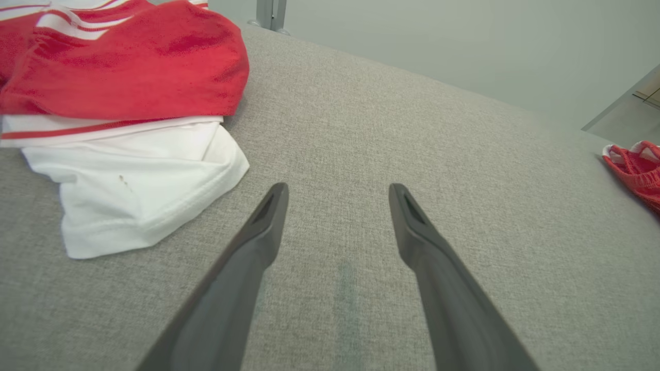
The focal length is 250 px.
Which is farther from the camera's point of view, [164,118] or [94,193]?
[164,118]

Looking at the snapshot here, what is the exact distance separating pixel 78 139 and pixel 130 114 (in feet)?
0.094

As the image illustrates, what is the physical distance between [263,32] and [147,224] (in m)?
0.268

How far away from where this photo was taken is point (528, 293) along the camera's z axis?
0.538ft

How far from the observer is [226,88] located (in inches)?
6.42

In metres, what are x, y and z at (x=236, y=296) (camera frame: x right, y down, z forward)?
(-0.023, 0.030, 0.062)

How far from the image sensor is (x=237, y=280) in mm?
64

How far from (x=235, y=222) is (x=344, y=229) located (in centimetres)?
6.5

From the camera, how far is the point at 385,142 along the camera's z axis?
0.213 metres

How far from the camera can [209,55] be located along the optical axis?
15.8 centimetres

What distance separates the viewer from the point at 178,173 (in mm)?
127

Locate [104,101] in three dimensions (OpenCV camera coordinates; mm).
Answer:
(-125, -42, 134)

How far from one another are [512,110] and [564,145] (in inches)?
3.16

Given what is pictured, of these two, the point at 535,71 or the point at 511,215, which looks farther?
the point at 535,71

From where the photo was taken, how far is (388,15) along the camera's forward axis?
21.95 inches

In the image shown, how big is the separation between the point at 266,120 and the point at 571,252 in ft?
0.874

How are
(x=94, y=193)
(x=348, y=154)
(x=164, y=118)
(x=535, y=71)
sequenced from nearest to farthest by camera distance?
(x=94, y=193) → (x=164, y=118) → (x=348, y=154) → (x=535, y=71)

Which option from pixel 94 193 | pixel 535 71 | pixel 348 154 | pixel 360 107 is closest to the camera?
pixel 94 193

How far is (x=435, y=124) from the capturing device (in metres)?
0.255

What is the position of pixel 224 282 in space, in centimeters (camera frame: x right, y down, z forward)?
(-2.6, 2.6, 6.1)

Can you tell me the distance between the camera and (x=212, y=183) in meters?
0.133

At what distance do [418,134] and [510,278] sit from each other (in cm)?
13.4

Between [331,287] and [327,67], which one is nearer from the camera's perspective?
[331,287]
